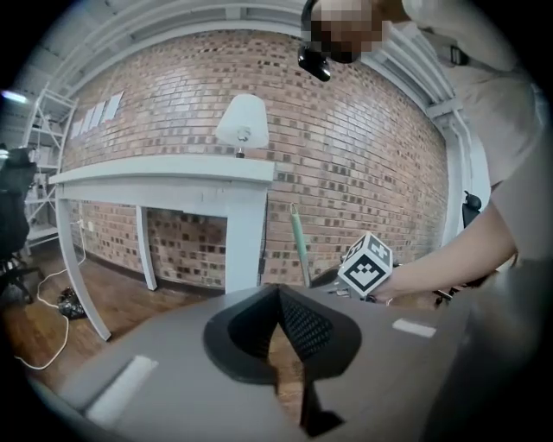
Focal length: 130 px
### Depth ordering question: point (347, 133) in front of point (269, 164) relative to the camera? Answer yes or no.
No.

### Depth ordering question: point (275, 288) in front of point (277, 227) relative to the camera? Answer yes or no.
Yes.

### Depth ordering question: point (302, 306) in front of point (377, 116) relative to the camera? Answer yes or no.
Yes.

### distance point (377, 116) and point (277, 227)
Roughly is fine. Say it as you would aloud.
One hundred thirty centimetres.

